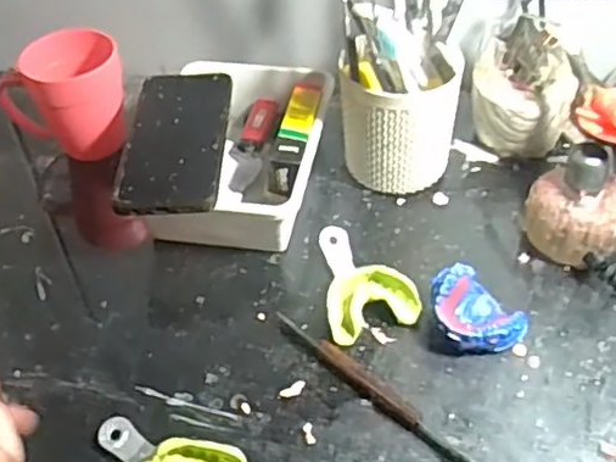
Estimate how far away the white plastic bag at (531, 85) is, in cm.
65.0
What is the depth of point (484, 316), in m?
0.509
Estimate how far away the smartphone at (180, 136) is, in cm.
59.5
